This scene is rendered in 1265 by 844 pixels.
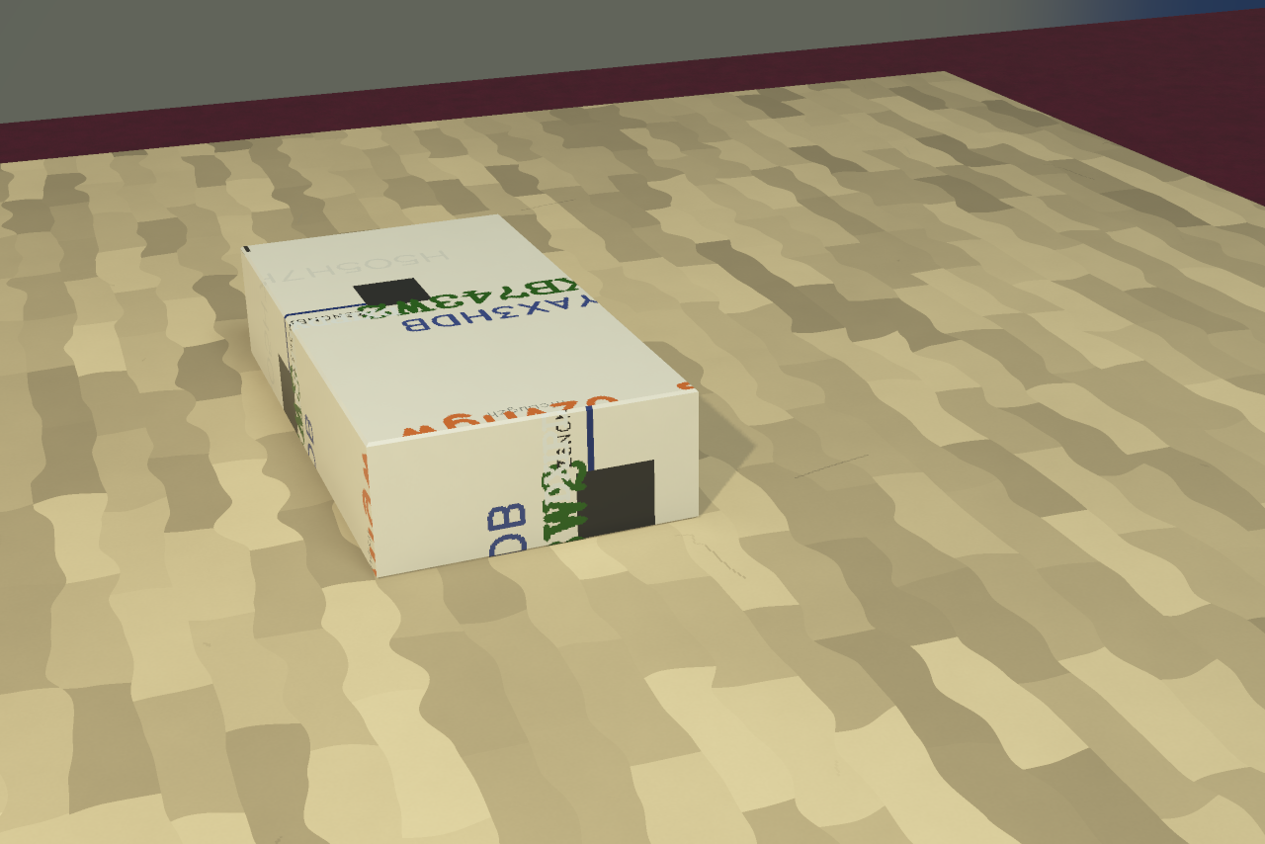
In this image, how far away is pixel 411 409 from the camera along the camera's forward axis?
0.457 m

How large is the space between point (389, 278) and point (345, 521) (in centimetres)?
9.8

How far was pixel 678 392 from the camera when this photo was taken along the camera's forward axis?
0.465 meters

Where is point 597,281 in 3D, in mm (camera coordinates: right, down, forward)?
(-13, -52, 660)

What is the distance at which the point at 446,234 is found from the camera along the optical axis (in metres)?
0.591

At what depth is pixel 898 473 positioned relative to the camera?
1.657 feet

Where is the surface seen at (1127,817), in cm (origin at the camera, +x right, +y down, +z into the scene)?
(9.8, 7.8, 35.7)

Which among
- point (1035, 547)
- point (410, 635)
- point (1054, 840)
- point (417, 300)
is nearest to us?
point (1054, 840)

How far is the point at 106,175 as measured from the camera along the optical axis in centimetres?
80.2

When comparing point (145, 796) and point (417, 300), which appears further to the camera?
point (417, 300)

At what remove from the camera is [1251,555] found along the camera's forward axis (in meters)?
0.457

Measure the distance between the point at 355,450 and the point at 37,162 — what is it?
0.442m

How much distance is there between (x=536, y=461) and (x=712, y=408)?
0.106 meters

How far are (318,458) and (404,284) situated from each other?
68 mm

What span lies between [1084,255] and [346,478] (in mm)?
331

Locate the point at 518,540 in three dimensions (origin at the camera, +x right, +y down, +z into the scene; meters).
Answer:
(-0.029, 0.030, 0.463)

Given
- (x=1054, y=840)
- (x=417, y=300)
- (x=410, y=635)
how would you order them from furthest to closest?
1. (x=417, y=300)
2. (x=410, y=635)
3. (x=1054, y=840)

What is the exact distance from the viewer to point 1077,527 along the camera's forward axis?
473 mm

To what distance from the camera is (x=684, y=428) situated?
0.469 meters

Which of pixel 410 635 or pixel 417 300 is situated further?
pixel 417 300

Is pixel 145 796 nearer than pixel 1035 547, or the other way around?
pixel 145 796

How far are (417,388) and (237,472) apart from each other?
0.075 metres

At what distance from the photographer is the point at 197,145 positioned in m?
0.847
